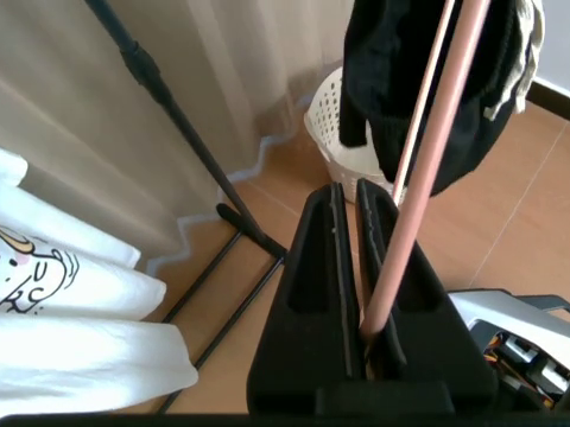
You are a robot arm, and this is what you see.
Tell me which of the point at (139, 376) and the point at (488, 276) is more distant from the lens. The point at (488, 276)
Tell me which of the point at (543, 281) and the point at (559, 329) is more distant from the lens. The point at (543, 281)
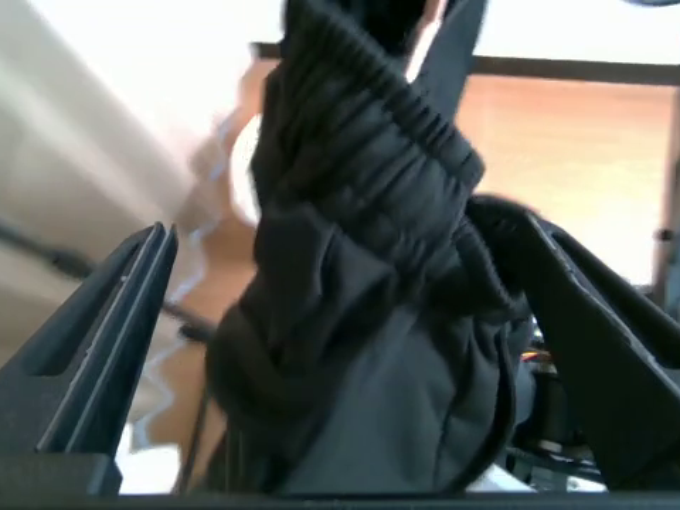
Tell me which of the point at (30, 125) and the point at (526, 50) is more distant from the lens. The point at (526, 50)
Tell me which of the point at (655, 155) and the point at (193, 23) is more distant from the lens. The point at (655, 155)
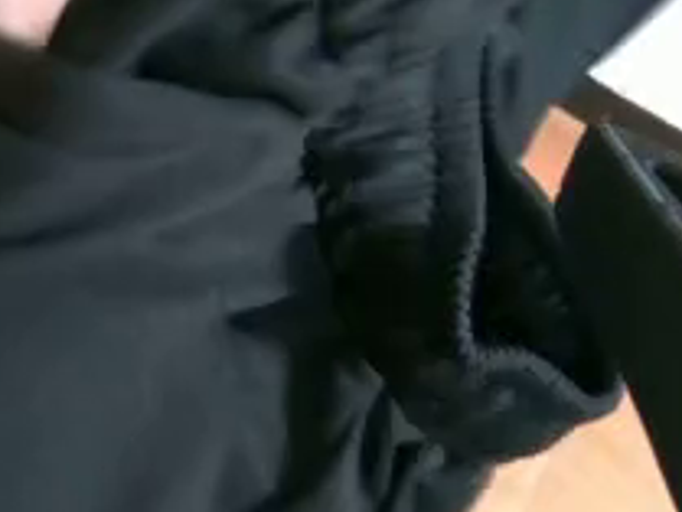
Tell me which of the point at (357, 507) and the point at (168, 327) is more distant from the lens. The point at (357, 507)
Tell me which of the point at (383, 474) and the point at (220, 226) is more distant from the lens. The point at (383, 474)
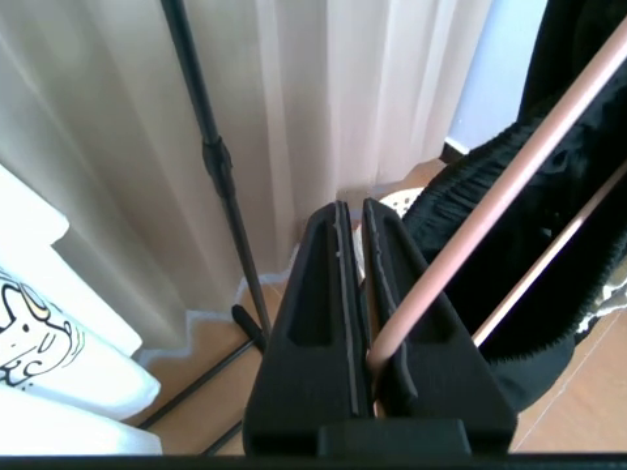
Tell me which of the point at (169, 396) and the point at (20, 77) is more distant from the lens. The point at (169, 396)
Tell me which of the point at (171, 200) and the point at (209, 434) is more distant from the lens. The point at (209, 434)
